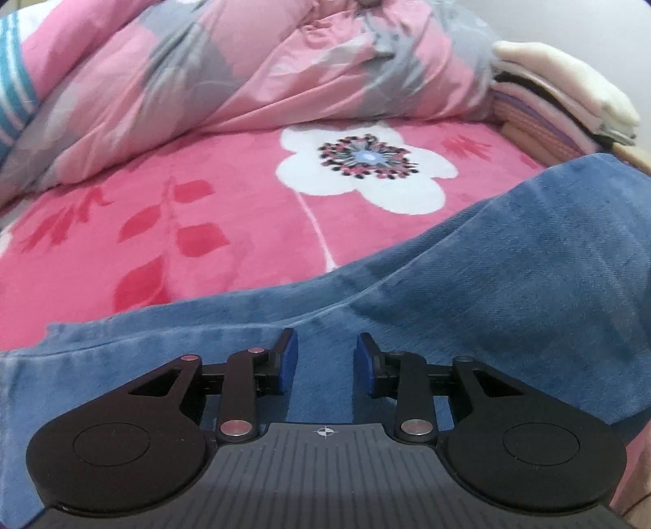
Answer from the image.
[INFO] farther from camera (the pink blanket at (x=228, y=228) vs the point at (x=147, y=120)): point at (x=147, y=120)
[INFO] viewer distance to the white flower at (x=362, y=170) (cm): 34.7
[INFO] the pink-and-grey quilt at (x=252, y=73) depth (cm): 37.3
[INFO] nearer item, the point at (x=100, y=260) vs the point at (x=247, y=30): point at (x=100, y=260)
